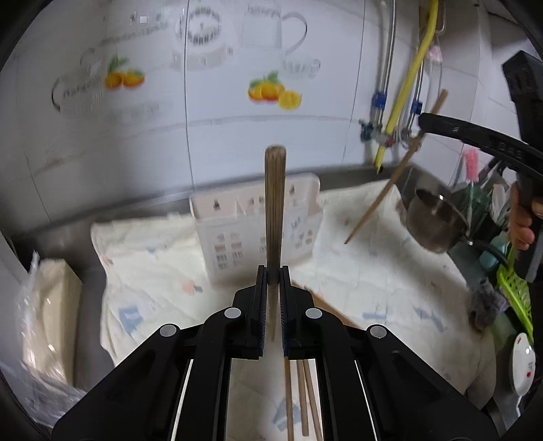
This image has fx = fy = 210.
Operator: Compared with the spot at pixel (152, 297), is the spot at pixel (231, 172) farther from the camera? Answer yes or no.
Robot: yes
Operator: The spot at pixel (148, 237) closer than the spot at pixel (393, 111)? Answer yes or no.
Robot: yes
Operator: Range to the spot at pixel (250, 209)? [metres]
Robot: The spot at pixel (250, 209) sits about 0.317 metres away.
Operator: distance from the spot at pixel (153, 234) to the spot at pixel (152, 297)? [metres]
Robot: My estimate is 0.105 metres.
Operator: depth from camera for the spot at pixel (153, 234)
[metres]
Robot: Maybe 0.306 metres.
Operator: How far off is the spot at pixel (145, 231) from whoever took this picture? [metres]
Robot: It's 0.298 metres away.
